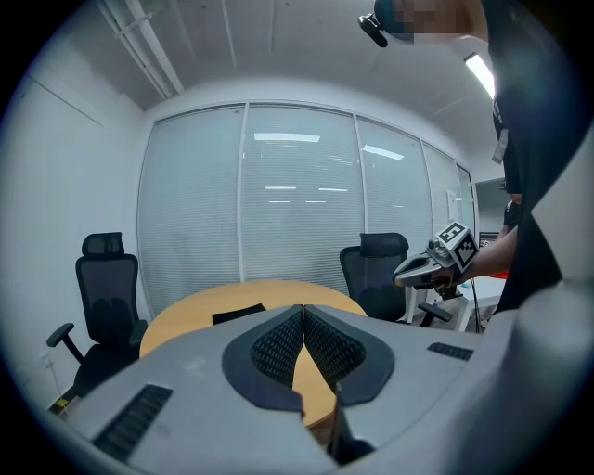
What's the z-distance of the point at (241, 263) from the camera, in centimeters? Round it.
105 centimeters.
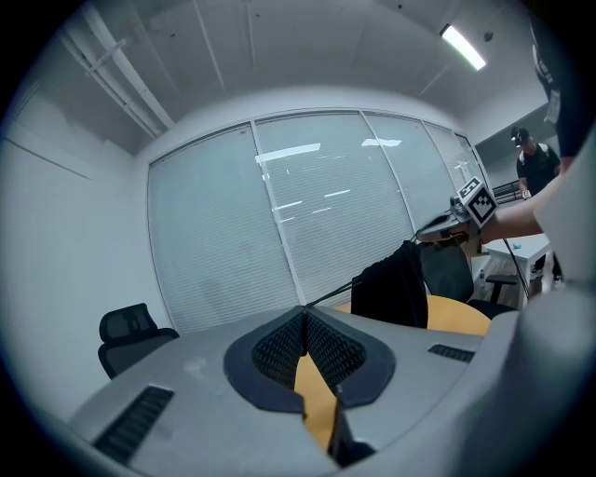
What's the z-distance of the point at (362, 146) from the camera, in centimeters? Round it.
105 centimeters.
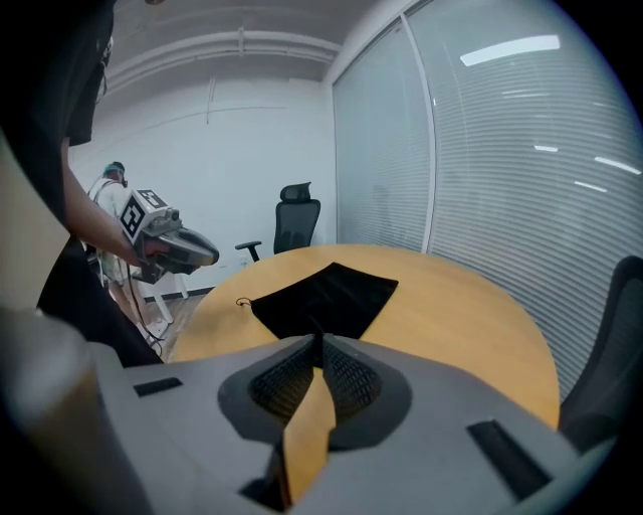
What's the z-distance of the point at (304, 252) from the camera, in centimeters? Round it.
73 centimeters.
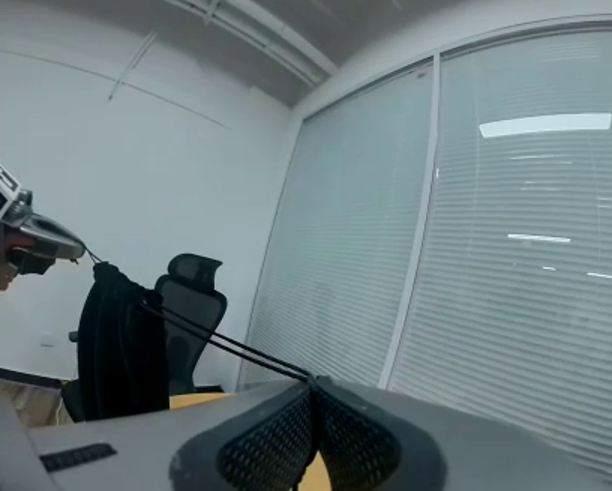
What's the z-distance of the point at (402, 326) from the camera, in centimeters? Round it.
68 centimeters.
